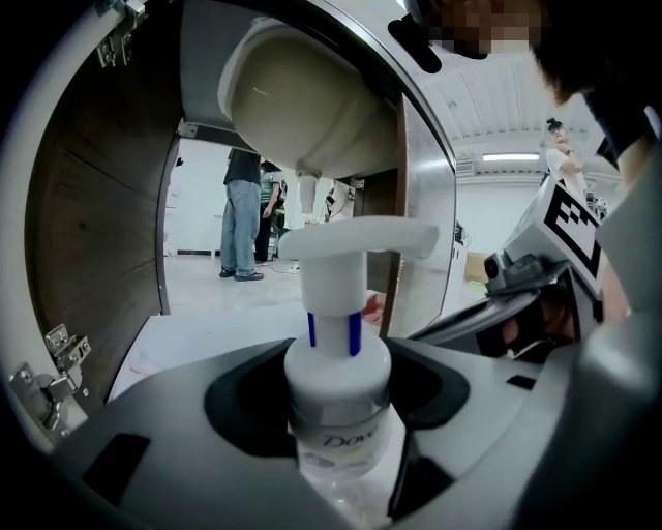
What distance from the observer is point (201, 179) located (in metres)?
2.297

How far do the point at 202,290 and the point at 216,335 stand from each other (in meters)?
1.000

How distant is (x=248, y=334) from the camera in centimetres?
25.3

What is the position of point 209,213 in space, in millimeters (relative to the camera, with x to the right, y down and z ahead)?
(-2443, -999, 2524)

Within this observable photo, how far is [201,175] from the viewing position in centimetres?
227.8

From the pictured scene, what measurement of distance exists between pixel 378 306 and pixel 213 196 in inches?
141.36

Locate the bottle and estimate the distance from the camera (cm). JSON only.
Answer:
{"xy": [338, 311], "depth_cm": 5.2}

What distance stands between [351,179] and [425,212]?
0.564 m

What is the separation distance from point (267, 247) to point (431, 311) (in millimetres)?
2286

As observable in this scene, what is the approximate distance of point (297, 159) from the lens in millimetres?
331

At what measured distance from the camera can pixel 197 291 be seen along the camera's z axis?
874 mm

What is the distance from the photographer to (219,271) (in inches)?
58.37

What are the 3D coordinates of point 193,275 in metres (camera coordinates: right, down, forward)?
(-1.331, 0.108, 1.197)

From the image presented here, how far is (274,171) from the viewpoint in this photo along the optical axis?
1889 mm

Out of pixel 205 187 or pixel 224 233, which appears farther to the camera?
pixel 205 187

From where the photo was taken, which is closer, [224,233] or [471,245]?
[224,233]

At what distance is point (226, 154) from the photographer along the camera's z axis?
248.7cm

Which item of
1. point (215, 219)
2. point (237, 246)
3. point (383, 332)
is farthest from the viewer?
point (215, 219)
